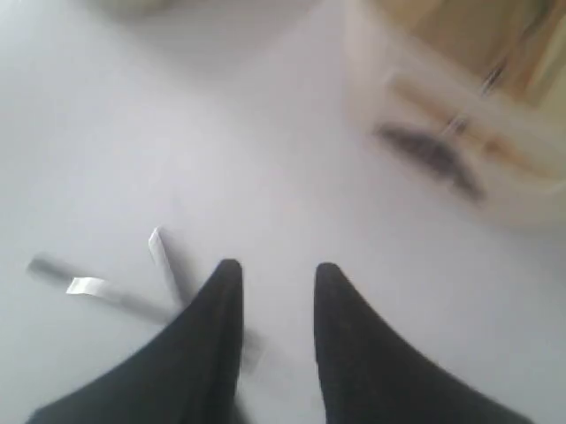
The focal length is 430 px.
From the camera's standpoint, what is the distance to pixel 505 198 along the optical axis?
0.248 meters

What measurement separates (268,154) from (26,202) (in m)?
0.166

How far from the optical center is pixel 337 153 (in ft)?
0.945

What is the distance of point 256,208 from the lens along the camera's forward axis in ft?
0.923

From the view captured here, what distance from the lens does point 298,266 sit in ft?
0.882

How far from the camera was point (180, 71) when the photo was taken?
12.50 inches

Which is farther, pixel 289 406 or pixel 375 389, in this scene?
pixel 289 406

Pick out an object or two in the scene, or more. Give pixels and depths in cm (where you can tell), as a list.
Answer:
- triangle bin [451,142]
- crossed cutlery [116,287]: 27.7 cm

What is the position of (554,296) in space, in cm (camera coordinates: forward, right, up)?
(25.5, 15.8, -6.0)

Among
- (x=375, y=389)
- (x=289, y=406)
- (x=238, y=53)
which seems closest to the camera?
(x=375, y=389)

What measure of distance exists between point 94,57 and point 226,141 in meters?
0.125

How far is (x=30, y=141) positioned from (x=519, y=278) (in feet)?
1.090

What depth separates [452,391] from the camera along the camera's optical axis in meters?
0.070

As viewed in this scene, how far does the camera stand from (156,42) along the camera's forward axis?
32.7cm

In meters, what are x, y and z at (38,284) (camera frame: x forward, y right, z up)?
(0.281, -0.155, -0.058)

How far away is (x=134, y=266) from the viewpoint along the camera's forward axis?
0.279m

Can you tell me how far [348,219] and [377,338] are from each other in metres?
0.190
